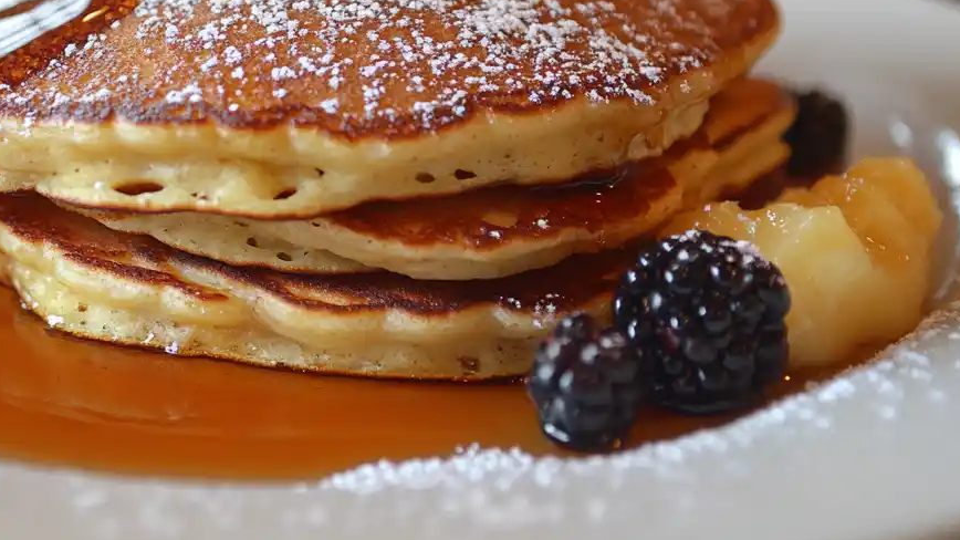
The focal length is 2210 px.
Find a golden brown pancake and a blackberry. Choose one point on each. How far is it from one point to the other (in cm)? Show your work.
Golden brown pancake: pixel (305, 71), depth ≈ 27.3 cm
Blackberry: pixel (705, 322), depth ≈ 25.3 cm
Difference in the image plane ≈ 5.4 cm
Depth difference = 27.3 − 25.3 = 2.0 cm
Total distance = √(difference in the image plane² + depth difference²) = √(5.4² + 2.0²) = 5.8 cm
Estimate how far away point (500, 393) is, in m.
0.27
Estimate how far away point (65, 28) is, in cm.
28.9
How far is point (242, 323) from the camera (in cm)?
27.6
